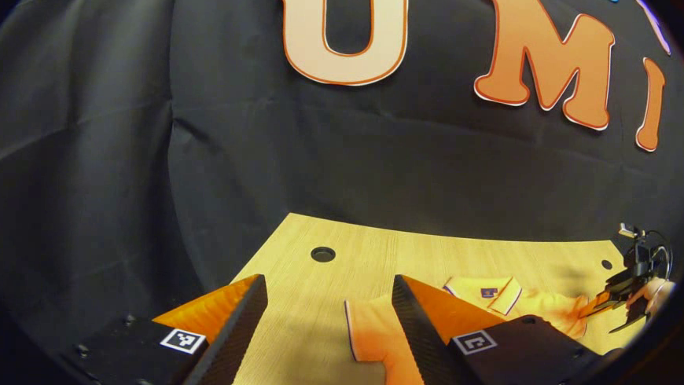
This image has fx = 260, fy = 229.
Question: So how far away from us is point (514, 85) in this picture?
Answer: approximately 36.5 centimeters

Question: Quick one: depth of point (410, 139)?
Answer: approximately 51.4 centimeters

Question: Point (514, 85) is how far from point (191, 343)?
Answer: approximately 57.9 centimeters

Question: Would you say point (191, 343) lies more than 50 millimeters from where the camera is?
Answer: yes

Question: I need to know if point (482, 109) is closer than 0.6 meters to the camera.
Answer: yes

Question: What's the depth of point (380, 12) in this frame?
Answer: approximately 37.5 centimeters

